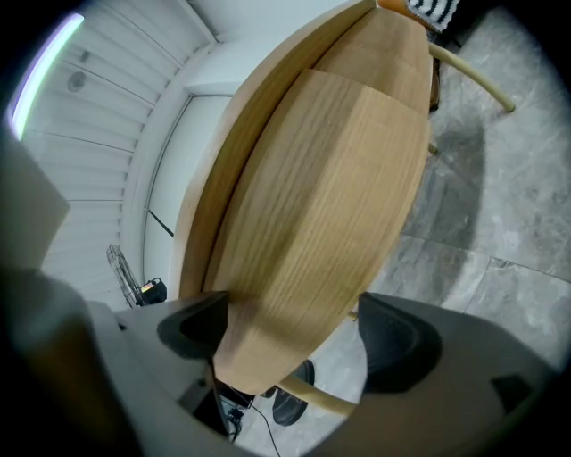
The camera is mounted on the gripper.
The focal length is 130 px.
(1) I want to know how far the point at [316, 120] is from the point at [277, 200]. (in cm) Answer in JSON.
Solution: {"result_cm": 5.0}
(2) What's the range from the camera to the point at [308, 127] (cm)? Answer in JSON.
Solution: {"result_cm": 6.3}
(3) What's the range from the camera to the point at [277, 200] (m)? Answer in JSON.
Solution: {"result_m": 0.070}
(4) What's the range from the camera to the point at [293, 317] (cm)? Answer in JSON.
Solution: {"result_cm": 7.3}
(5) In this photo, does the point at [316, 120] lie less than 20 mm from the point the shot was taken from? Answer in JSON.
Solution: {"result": false}
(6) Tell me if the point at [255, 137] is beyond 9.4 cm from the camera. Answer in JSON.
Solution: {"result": false}
